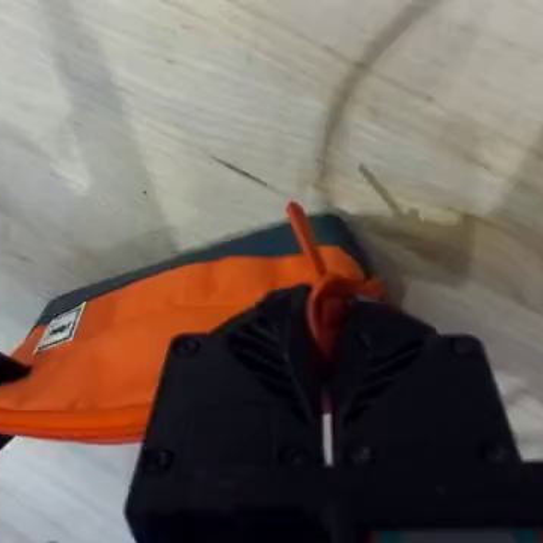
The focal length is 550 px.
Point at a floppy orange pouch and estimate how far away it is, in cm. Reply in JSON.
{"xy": [92, 349], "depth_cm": 24.1}
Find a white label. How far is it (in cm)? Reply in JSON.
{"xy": [62, 326], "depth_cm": 27.5}
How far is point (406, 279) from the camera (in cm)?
24.8
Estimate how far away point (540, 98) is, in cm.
20.2
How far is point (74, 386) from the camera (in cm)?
23.2
